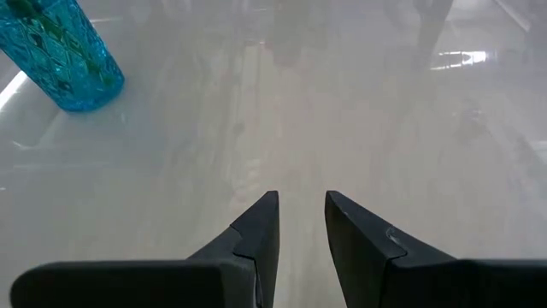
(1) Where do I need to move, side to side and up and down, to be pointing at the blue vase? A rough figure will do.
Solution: Left 18 centimeters / up 7 centimeters.
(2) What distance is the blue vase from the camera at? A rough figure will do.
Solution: About 20 centimeters.
